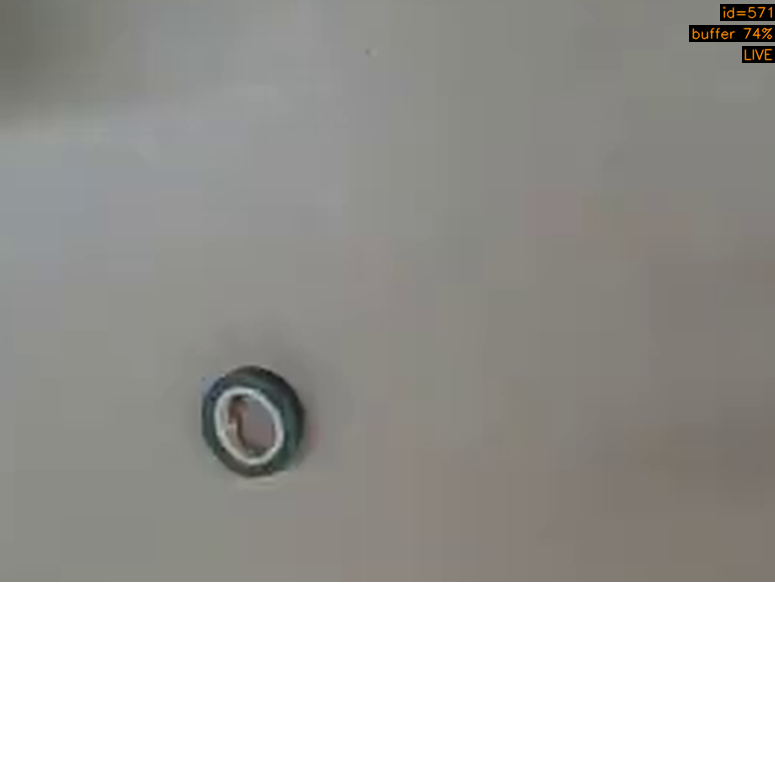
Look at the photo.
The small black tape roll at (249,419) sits 23.3 inches from the camera.
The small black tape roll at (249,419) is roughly 2.1 inches across.
